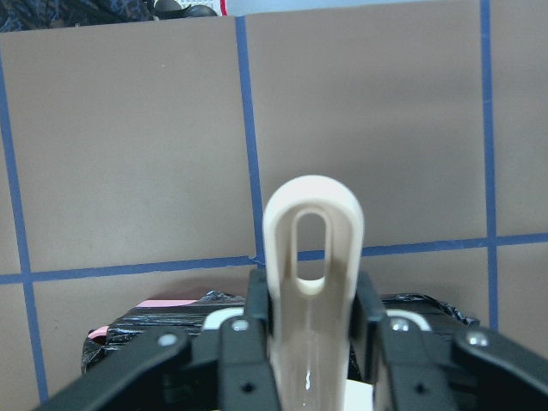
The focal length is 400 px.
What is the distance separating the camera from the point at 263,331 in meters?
0.110

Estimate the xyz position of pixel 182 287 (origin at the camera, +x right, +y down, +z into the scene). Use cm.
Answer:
(-9.7, 8.8, 42.6)

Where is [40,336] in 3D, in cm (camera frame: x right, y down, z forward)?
(-24.8, 14.0, 42.5)

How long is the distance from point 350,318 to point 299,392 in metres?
0.044

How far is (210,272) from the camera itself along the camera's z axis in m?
0.424

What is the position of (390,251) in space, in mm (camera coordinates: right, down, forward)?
(124, 49, 423)

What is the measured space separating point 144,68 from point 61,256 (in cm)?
21.1

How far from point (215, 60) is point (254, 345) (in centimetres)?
34.8

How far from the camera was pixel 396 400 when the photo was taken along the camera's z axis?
78 millimetres

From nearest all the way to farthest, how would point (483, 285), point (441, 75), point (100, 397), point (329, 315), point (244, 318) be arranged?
point (100, 397) → point (244, 318) → point (329, 315) → point (441, 75) → point (483, 285)

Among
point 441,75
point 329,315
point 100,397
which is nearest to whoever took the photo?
point 100,397

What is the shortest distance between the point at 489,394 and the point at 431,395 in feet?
0.100

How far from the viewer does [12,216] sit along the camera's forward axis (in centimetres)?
41.2

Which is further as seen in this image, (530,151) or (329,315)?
(530,151)

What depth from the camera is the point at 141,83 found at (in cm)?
39.4

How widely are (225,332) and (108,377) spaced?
30 mm

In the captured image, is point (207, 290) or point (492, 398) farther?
point (207, 290)

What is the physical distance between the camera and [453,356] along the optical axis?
0.103m

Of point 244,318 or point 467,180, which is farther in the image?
point 467,180

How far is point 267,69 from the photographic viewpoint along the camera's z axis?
1.290 ft

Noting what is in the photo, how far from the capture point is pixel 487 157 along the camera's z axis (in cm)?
40.2

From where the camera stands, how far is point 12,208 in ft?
1.346

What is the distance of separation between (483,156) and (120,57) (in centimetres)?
37.7
